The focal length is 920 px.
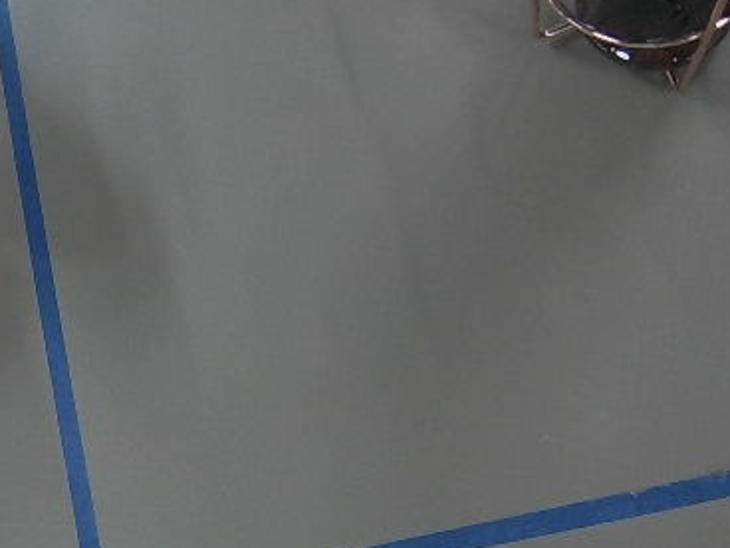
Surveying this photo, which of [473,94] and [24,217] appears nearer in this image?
[473,94]

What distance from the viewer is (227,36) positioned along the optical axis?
428 mm

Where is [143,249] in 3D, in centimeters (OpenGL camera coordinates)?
(-10.2, 1.1, -42.1)

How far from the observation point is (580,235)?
381mm

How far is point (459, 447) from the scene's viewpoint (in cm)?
37.9

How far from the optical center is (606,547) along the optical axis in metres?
0.361

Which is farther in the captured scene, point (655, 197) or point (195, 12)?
point (195, 12)

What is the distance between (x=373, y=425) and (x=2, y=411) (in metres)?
0.177

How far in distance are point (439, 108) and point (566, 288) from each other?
3.74 inches

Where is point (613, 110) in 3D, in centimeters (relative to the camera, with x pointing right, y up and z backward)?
(10.2, 6.7, -38.6)

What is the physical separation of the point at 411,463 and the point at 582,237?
0.116m

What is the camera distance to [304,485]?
1.278 feet

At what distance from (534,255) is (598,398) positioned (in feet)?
0.207

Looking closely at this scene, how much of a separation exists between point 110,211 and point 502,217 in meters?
0.181

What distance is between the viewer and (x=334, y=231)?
403 mm

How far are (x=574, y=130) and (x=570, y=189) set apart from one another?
2.5 centimetres

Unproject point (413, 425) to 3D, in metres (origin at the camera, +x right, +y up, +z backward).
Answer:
(0.020, -0.063, -0.384)

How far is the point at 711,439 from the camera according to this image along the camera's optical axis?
359mm

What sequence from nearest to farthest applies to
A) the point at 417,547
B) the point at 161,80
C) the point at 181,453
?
the point at 417,547, the point at 181,453, the point at 161,80

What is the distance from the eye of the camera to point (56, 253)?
1.413 ft

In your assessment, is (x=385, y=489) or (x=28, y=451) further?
(x=28, y=451)

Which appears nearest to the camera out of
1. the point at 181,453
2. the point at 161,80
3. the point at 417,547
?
the point at 417,547

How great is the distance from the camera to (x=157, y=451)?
40.5cm
